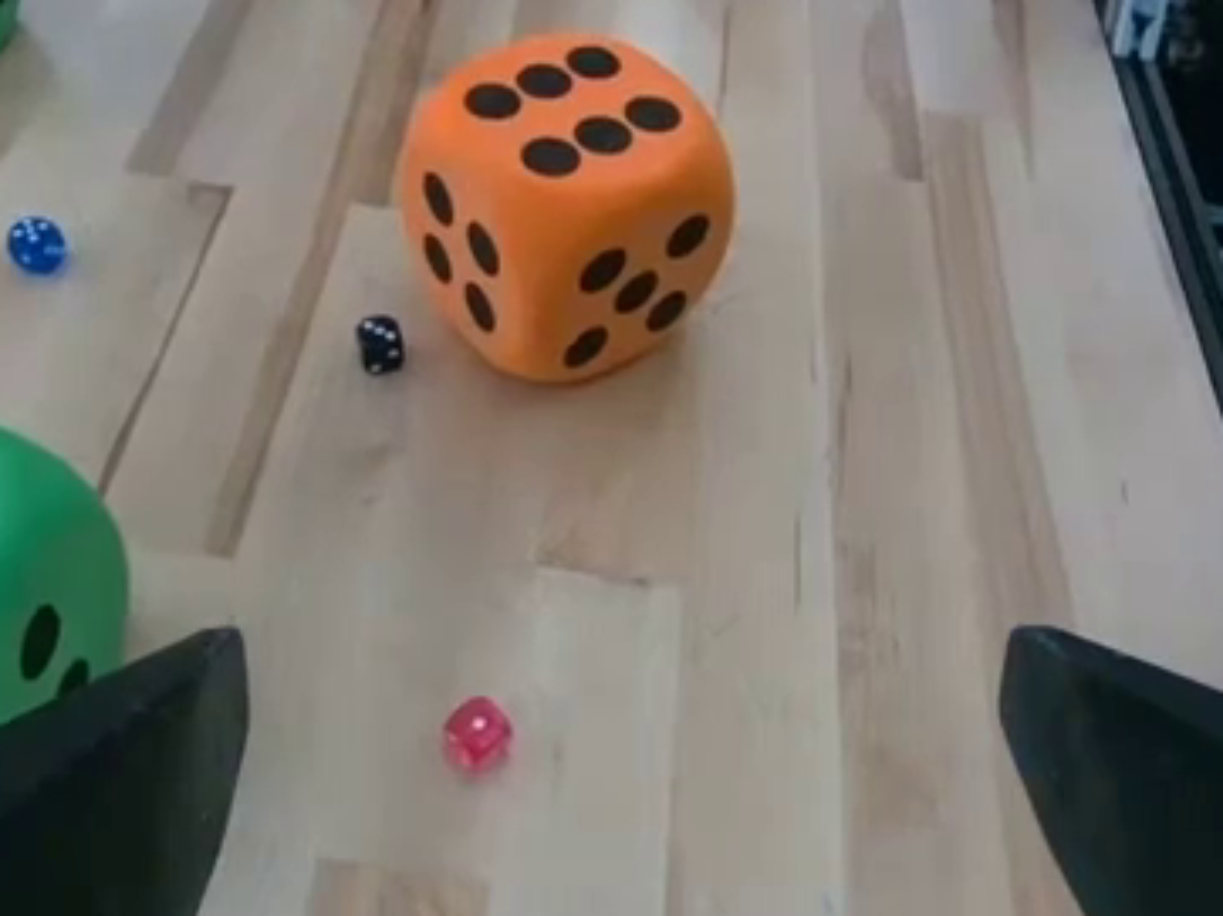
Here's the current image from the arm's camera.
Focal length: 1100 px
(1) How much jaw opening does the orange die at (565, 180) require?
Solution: About 10.4 centimetres across.
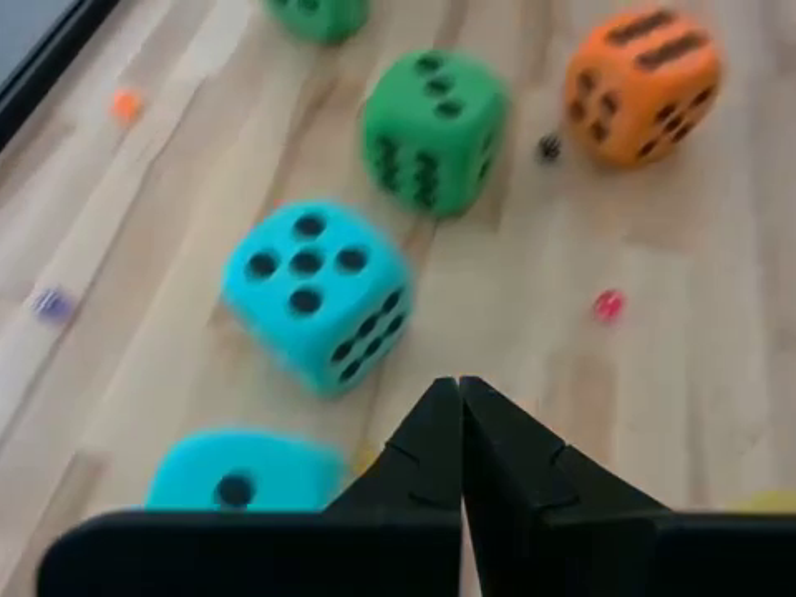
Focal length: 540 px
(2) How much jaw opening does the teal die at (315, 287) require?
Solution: About 10.3 centimetres across.
